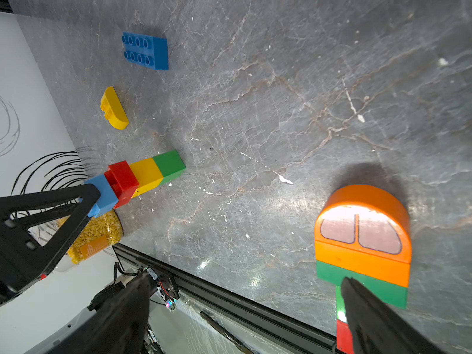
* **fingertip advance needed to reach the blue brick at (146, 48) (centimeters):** 20.4
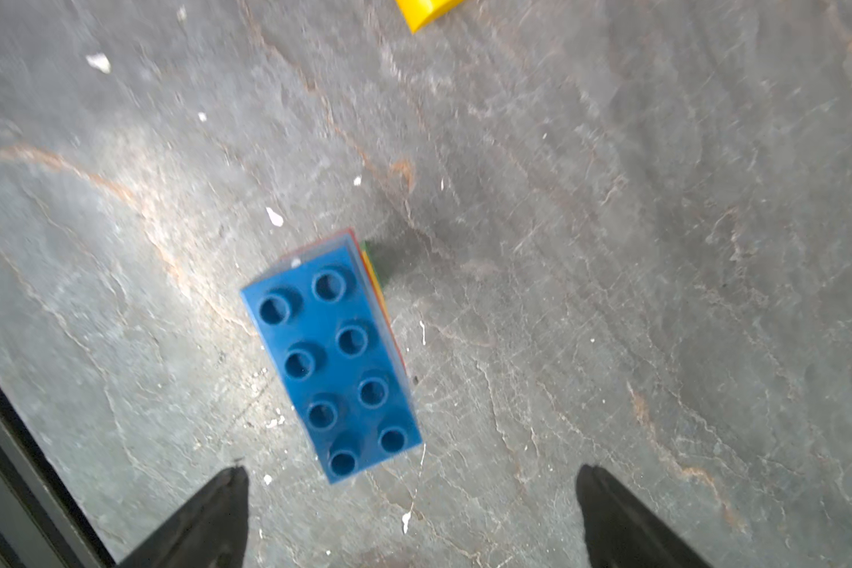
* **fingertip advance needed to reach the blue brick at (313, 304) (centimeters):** 3.0
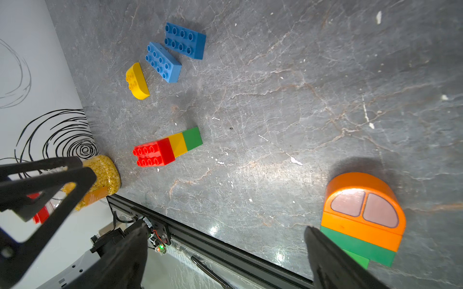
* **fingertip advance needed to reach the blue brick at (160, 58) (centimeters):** 23.5
